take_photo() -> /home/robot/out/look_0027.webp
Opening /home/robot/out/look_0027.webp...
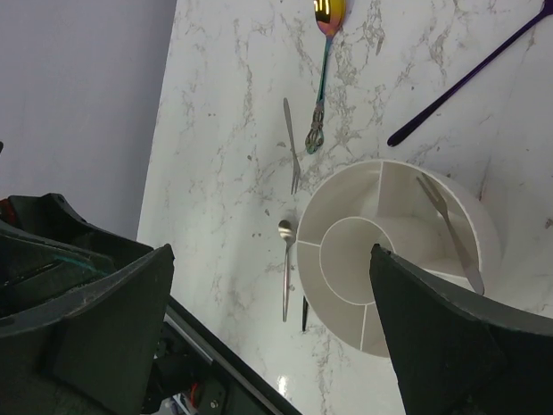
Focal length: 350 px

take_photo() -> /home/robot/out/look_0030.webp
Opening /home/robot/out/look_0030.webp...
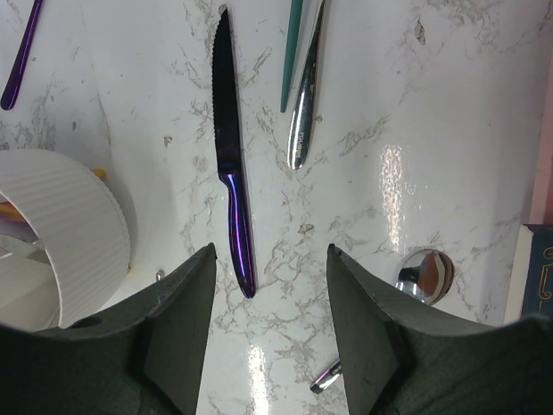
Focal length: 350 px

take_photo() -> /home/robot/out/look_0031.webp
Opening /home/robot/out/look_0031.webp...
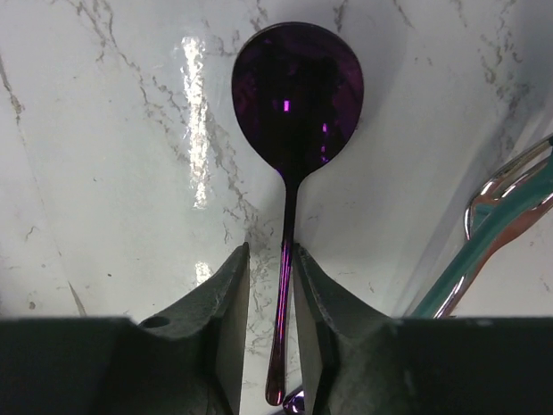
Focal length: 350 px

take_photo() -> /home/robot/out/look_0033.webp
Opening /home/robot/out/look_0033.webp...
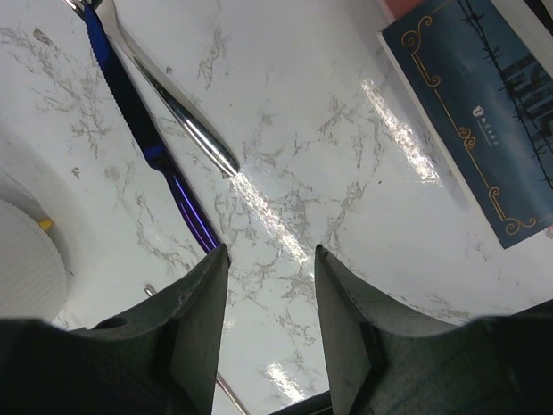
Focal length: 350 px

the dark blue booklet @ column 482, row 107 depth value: 18.4 centimeters
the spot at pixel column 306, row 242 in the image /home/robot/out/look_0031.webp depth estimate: 14.8 centimeters
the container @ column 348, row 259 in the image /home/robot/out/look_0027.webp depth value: 26.8 centimeters
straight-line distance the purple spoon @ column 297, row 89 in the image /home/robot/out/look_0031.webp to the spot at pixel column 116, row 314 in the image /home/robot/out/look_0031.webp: 15.8 centimeters
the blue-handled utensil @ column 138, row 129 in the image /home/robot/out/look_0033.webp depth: 26.0 centimeters
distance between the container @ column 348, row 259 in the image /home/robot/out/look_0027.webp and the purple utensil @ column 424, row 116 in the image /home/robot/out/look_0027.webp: 16.5 centimeters
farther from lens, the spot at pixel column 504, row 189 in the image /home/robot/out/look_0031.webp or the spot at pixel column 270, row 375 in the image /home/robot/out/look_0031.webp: the spot at pixel column 270, row 375 in the image /home/robot/out/look_0031.webp
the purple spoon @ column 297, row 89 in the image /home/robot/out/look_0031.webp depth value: 10.7 centimeters
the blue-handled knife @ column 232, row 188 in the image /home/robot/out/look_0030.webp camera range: 26.8 centimeters
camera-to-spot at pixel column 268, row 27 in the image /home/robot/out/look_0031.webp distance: 10.5 centimeters
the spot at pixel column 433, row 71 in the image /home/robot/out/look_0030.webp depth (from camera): 22.0 centimeters
